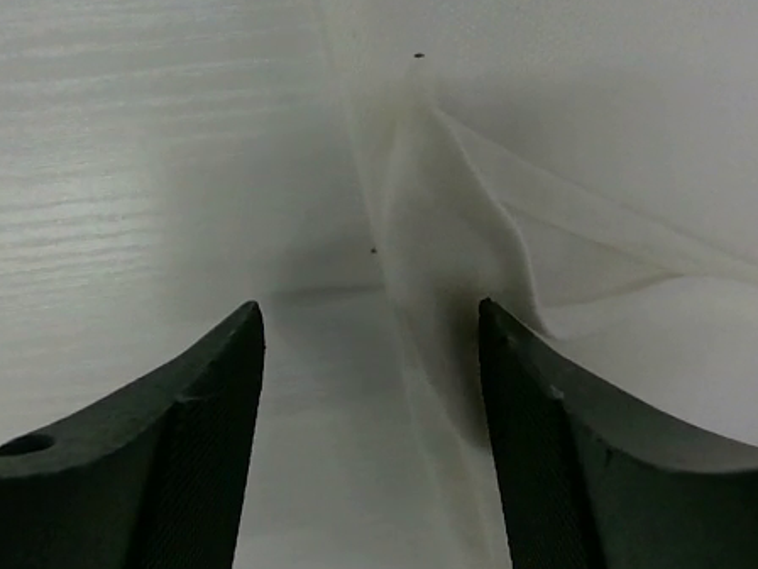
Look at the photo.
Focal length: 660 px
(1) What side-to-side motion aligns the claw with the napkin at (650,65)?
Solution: 6.5 centimetres to the right.
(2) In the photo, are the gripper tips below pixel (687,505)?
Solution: No.
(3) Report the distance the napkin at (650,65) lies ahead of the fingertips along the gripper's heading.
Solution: Approx. 4.2 centimetres.
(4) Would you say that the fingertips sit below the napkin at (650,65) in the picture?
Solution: Yes.
